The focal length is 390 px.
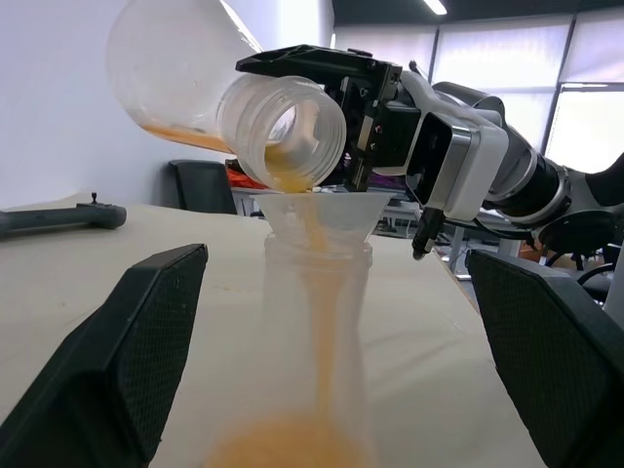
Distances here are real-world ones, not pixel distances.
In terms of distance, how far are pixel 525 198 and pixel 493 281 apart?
0.836 ft

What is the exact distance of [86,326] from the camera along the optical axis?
0.065m

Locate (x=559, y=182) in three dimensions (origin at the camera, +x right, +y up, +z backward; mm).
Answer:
(205, 42, -314)

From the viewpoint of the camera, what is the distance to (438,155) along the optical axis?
0.171 meters

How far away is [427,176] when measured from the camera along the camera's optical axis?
182 millimetres

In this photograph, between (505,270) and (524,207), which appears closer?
(505,270)

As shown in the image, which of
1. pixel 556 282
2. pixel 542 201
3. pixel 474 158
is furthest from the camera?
pixel 542 201

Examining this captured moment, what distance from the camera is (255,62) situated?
0.186 m

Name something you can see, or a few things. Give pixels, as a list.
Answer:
- funnel [318,209]

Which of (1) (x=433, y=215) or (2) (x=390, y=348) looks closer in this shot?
(1) (x=433, y=215)

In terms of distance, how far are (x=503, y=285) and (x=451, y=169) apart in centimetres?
9.4

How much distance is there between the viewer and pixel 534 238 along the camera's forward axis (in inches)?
13.83

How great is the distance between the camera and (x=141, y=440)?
0.210 ft

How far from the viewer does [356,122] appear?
0.206 m

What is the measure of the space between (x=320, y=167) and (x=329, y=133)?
0.017 metres

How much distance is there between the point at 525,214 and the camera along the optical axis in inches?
12.59

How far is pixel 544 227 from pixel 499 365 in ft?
0.988

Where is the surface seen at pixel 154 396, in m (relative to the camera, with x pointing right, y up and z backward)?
(-0.028, -0.029, -0.068)
